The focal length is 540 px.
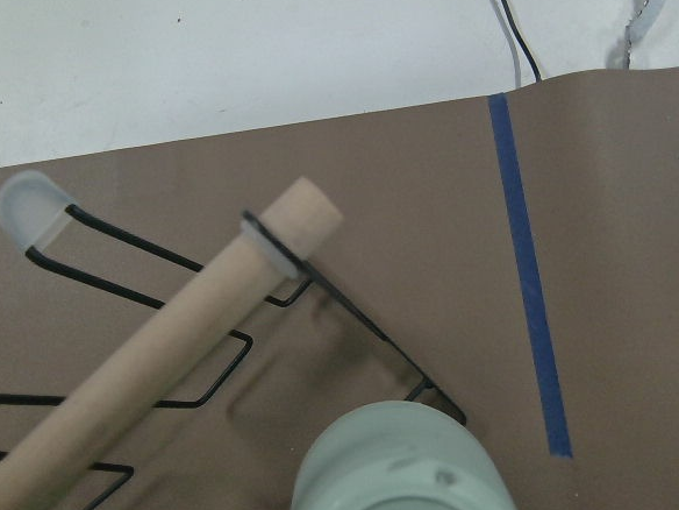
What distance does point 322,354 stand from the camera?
0.937 feet

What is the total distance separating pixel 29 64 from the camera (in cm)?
49.7

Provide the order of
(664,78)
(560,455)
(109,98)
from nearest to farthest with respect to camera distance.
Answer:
(560,455)
(664,78)
(109,98)

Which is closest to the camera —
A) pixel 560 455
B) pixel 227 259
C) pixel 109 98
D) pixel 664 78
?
pixel 227 259

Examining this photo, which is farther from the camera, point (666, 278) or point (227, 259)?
point (666, 278)

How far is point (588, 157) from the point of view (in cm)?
29.0

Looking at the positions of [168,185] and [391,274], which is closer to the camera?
[391,274]

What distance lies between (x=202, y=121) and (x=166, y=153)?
0.446ft

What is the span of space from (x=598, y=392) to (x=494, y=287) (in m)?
0.070

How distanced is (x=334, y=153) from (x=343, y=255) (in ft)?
0.202

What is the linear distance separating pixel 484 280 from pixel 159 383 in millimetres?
205

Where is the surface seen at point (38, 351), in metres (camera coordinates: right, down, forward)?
(-0.172, 0.055, 0.310)

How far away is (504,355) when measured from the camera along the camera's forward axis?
10.73 inches

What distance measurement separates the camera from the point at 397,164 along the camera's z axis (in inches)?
12.06

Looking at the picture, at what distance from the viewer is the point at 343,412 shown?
27.6 cm

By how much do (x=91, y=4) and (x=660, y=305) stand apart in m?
0.524

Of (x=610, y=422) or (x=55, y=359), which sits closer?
(x=610, y=422)

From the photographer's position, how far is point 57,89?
0.486 meters

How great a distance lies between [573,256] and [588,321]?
34 millimetres

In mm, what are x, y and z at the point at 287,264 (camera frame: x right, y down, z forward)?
(-11, 2, 114)

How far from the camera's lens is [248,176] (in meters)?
0.318

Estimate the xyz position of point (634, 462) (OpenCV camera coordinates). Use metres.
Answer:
(0.139, 0.098, 0.252)

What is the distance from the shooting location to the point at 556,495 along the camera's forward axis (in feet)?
0.832
